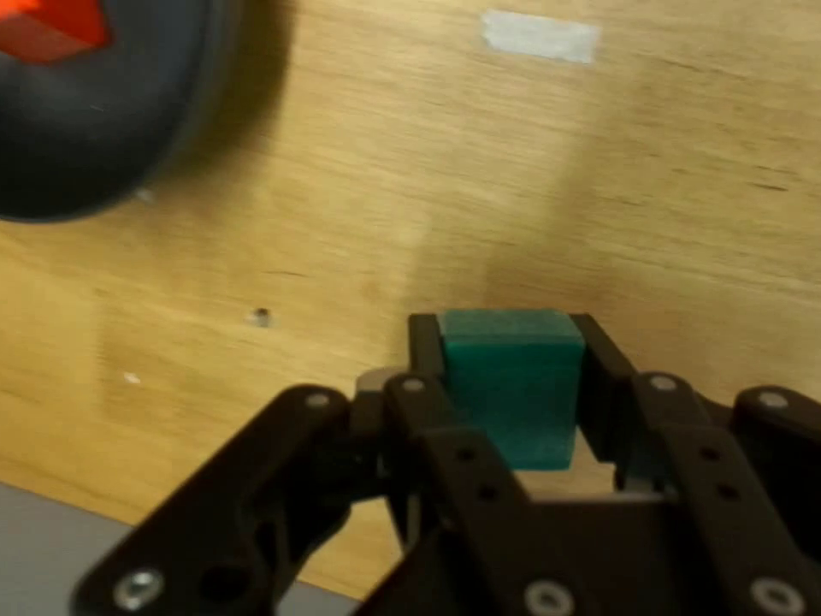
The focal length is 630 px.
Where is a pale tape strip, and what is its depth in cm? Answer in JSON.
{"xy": [540, 35], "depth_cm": 22.8}
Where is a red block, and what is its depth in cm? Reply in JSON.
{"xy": [48, 35], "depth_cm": 23.8}
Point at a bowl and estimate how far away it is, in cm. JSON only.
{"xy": [74, 162], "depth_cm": 25.8}
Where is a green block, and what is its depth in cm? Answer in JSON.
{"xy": [516, 394], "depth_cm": 14.9}
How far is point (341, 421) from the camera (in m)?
0.117
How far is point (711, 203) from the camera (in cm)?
23.5
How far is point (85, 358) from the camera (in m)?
0.330
